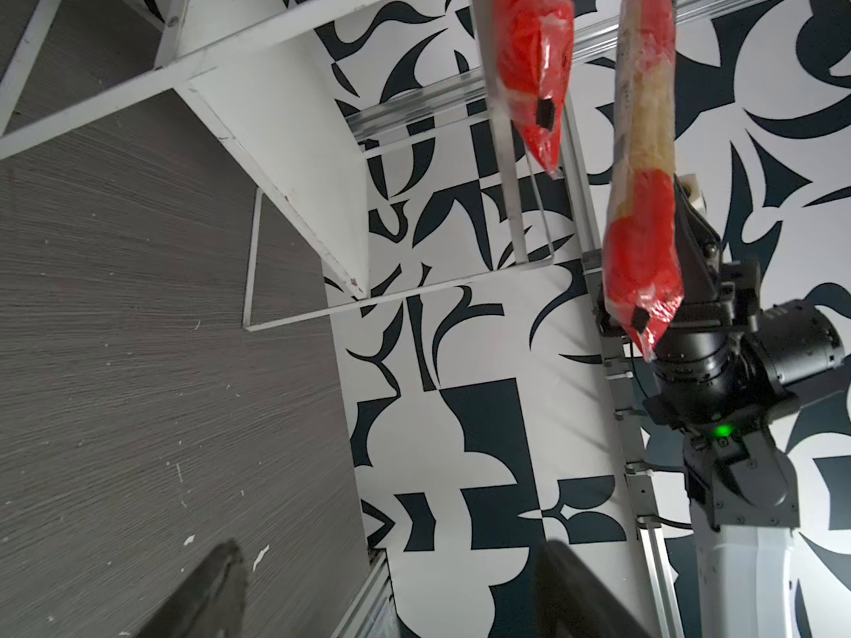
- Which direction should the gripper move sideways to give the red-ended spaghetti packet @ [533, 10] a wide berth?
- Left.
- Looking at this image, if the gripper moves 10 inches forward, will the fingertips stop short of the red-ended spaghetti packet? Answer yes or no.
- No.
- If the goal is to close the gap to the red-ended spaghetti packet, should the gripper travel up or down in the image?
- Up.
